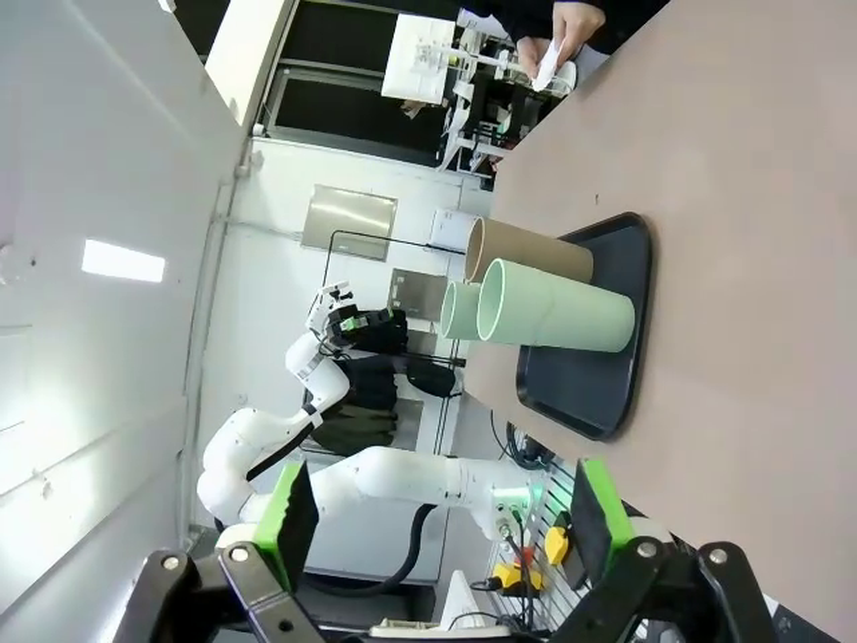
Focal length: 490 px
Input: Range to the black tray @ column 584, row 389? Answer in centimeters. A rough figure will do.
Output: 59 cm from the camera.
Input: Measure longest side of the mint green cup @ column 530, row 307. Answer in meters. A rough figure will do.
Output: Probably 0.17 m.
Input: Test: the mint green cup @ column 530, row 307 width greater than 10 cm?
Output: Nope
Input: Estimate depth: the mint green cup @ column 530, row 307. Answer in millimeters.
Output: Approximately 466 mm.
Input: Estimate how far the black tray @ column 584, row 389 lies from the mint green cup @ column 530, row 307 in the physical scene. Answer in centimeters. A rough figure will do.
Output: That's roughly 18 cm.
